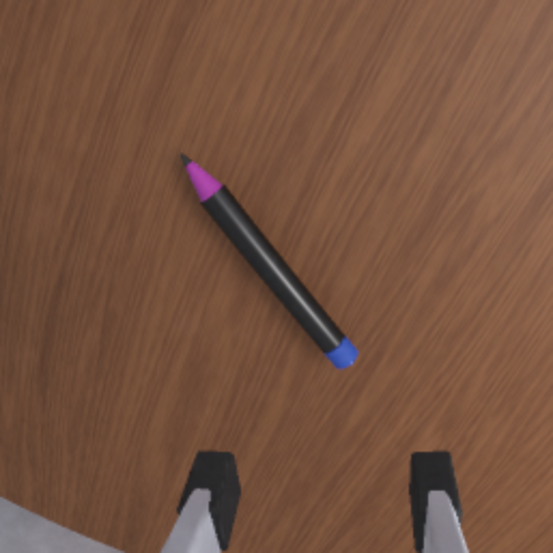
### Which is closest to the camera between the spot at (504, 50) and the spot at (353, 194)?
the spot at (504, 50)

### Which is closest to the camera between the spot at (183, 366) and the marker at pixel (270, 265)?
the marker at pixel (270, 265)

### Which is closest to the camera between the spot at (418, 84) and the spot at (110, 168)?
the spot at (418, 84)

